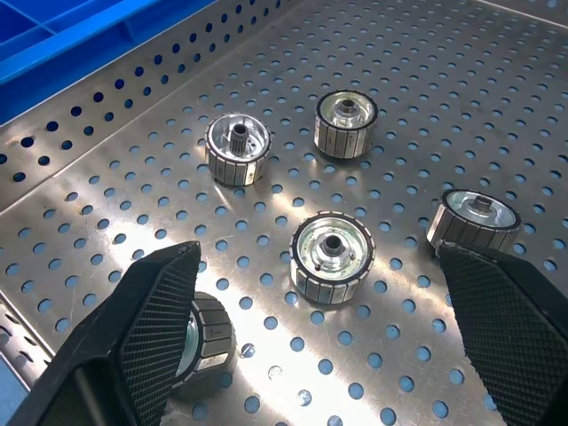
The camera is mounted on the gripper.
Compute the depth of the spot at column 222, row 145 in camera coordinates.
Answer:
The camera is 8.3in from the spot at column 222, row 145.
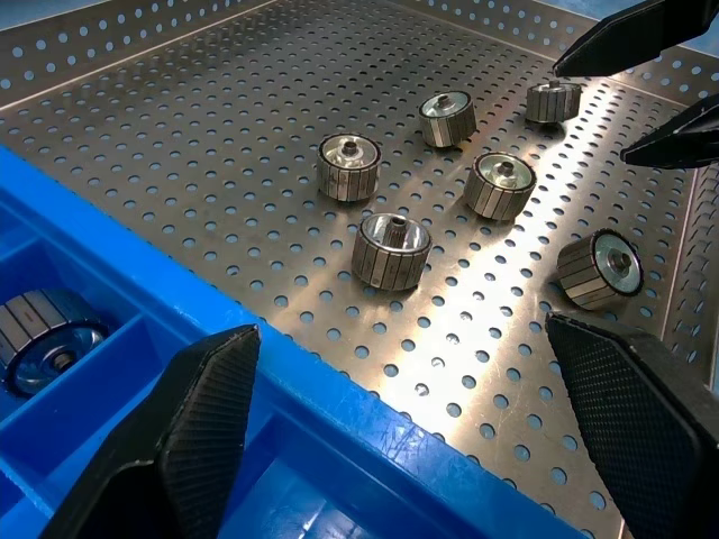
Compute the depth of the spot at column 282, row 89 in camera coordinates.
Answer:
The camera is 13.1in from the spot at column 282, row 89.
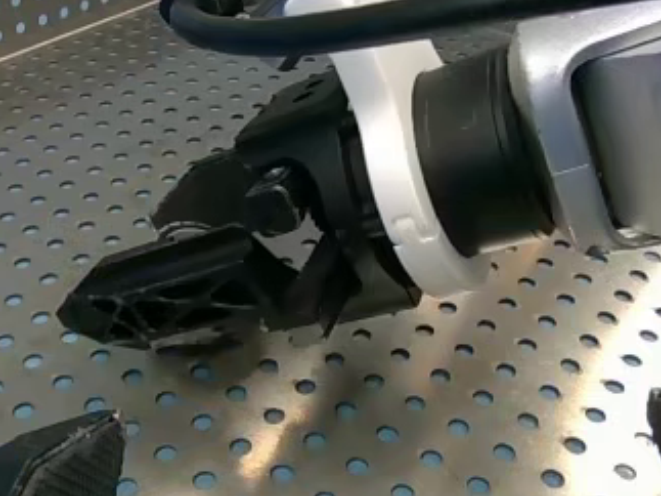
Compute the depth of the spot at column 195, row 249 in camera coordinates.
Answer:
The camera is 8.3in from the spot at column 195, row 249.
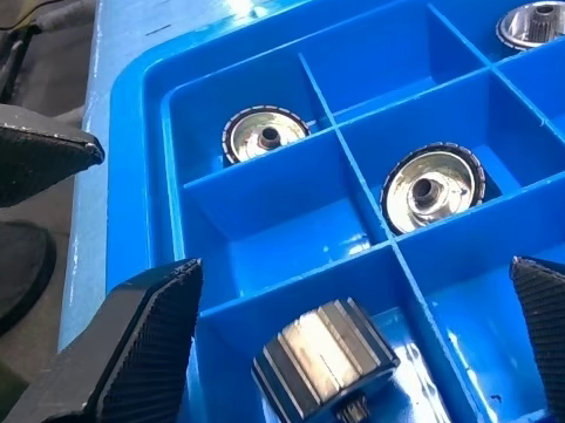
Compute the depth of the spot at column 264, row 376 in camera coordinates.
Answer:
The camera is 4.7in from the spot at column 264, row 376.
